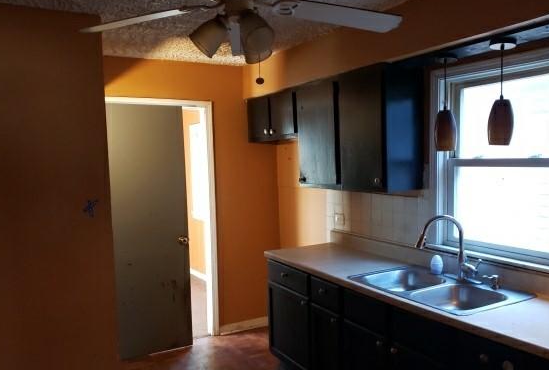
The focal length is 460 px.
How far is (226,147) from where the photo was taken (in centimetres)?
394

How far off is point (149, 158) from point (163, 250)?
29.2 inches

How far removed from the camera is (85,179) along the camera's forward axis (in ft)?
8.09

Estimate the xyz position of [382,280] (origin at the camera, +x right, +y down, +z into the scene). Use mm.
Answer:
(611, 540, 2578)

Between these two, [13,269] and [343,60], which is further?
[343,60]

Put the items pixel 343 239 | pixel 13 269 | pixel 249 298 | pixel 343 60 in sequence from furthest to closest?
pixel 249 298 > pixel 343 239 > pixel 343 60 > pixel 13 269

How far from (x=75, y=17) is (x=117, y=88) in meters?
1.09

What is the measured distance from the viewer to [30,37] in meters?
2.33

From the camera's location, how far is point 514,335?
5.38 feet

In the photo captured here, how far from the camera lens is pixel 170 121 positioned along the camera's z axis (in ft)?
12.0

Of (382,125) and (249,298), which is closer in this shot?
(382,125)

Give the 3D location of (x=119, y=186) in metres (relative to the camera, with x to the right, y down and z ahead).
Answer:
(-1.18, 0.01, 3.49)

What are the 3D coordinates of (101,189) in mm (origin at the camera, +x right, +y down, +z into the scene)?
(-944, 25, 2510)

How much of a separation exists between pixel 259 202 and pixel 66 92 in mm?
2035

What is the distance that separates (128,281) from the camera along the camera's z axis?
356 cm

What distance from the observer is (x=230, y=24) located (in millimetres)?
1653

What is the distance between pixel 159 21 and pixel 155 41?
45cm

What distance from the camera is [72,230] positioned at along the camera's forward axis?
245 cm

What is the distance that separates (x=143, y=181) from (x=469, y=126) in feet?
7.75

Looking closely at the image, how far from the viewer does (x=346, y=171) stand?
2852 mm

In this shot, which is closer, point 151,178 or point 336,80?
point 336,80

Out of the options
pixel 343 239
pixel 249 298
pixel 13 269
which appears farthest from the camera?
pixel 249 298

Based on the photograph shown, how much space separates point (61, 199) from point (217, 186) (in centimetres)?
163
